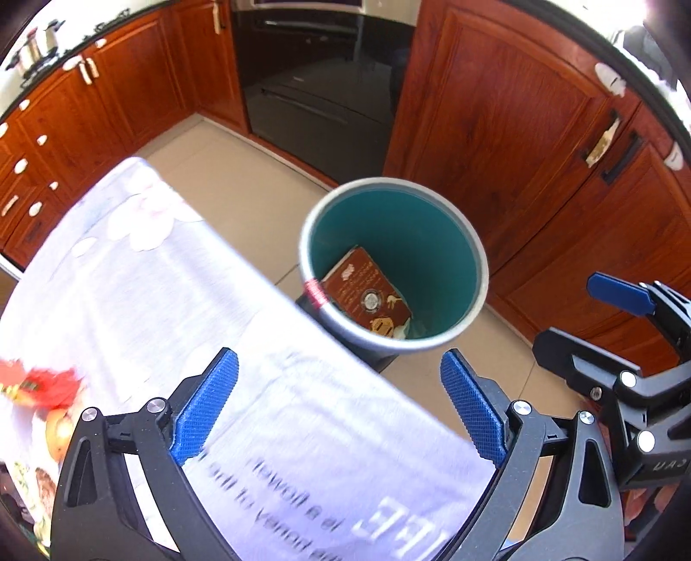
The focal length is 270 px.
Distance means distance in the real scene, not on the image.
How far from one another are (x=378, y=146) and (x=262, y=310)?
51.7 cm

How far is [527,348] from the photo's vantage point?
2.284 ft

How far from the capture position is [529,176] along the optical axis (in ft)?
1.152

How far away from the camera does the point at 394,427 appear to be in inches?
6.73

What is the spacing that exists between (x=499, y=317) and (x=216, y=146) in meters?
1.326

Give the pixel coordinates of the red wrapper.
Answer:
(41, 386)

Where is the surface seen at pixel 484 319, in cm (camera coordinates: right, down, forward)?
(46.2, 12.3, 73.6)

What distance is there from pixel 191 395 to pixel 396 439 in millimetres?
154

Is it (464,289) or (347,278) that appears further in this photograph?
(347,278)

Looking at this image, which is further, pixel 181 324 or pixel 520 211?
pixel 520 211

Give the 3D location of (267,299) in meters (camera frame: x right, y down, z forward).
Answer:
(-0.057, 0.016, 0.210)

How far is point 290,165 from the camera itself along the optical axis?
0.905 metres

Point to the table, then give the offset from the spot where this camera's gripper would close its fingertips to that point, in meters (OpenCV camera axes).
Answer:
(151, 281), offset (-0.179, -0.034, 0.080)

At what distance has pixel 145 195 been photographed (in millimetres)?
258

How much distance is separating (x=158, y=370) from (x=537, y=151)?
0.577m

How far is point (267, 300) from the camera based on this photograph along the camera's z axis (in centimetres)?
21.0

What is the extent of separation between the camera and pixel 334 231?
0.373m

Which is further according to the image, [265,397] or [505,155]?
[505,155]

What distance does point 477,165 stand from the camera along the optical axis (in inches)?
16.56
